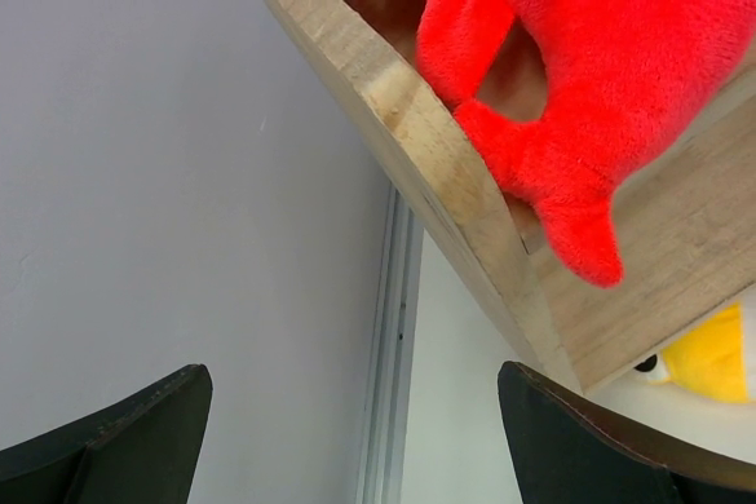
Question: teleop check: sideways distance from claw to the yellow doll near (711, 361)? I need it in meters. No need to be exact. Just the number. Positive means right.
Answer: 0.30

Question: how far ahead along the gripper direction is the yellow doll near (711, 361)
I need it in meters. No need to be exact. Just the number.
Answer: 0.16

